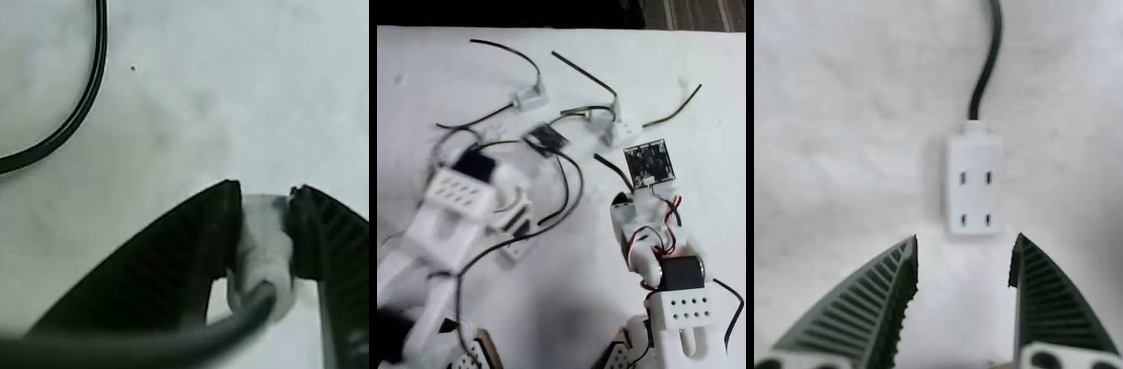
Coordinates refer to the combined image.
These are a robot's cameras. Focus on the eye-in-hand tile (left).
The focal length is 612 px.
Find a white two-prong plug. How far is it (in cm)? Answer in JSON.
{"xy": [261, 253], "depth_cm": 12.0}
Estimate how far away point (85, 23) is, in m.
0.229
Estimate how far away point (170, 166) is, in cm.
21.5
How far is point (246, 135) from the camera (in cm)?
22.2
